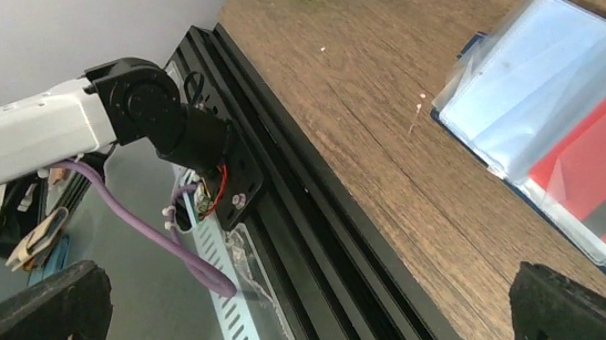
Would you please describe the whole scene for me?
A white and black robot arm with a purple cable is mounted near a black rail along the edge of a wooden surface. On the wood, towards the upper right, lies a clear plastic item with white, red and dark areas. Two dark gripper tips show at the lower corners, and a few other items sit at the left edge.
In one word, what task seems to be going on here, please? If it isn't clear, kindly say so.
Unclear
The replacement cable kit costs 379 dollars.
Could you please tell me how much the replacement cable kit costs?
379 dollars
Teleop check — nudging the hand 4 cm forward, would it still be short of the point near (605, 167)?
Yes.
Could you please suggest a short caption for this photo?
Robot arm beside a wooden tabletop
